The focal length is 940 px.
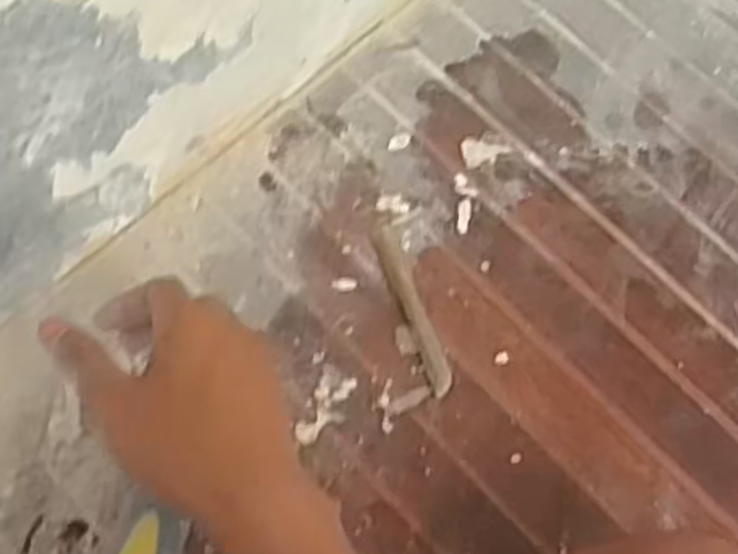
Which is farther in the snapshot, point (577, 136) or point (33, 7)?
point (577, 136)

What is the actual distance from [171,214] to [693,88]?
33.0 cm

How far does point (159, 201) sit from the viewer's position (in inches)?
21.62

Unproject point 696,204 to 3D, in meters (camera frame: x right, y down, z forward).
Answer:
(0.195, -0.043, 0.552)

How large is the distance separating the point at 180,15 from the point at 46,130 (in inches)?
3.19

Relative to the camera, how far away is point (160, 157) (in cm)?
51.6

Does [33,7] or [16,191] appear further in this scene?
[16,191]

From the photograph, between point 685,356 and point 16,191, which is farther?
point 685,356

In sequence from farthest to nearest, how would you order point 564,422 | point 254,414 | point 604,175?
point 604,175, point 564,422, point 254,414

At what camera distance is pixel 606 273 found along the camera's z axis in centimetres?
53.5

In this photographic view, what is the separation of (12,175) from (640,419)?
0.337 m

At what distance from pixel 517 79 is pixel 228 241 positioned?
0.208 m

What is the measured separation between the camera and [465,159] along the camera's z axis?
563 millimetres

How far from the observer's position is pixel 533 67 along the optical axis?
0.591 meters

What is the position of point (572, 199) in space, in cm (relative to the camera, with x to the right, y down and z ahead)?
(12.1, -4.6, 55.3)

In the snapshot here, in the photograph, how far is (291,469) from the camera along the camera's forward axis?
353 millimetres

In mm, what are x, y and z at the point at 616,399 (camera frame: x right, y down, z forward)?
(135, 67, 503)

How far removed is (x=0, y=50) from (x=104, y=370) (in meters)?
0.132

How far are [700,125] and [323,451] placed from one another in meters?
0.305

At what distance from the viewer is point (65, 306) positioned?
0.528 m

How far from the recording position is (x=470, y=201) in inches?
21.78

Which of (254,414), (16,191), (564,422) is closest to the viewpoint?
(254,414)

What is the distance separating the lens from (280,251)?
54.0 cm
